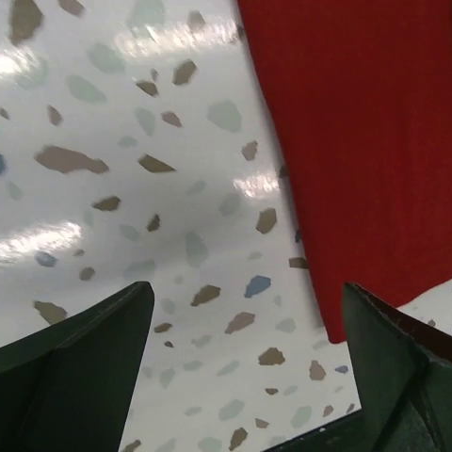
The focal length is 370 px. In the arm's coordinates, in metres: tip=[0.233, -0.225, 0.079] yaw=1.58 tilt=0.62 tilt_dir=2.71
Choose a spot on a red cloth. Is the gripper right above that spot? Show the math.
Red cloth: pixel (363, 79)
Spot straight below the gripper: (215, 239)
Gap right in the picture ≈ 0.085 m
Gap up in the picture ≈ 0.088 m
Picture right, in the arm's axes = (cos(yaw), sin(yaw)) = (cos(1.58), sin(1.58)) = (-0.009, 1.000)
Picture up, in the arm's axes = (-sin(yaw), cos(yaw)) = (-1.000, -0.009)
Move = gap right · picture right + gap up · picture up = 0.085 · (-0.009, 1.000) + 0.088 · (-1.000, -0.009) = (-0.089, 0.084) m
Target = tip + move = (0.233, -0.225) + (-0.089, 0.084) = (0.144, -0.141) m
Length of the move = √((-0.089)² + 0.084²) = 0.122 m
Lined up (within 0.02 m)? 0.122 ≥ 0.02, so no
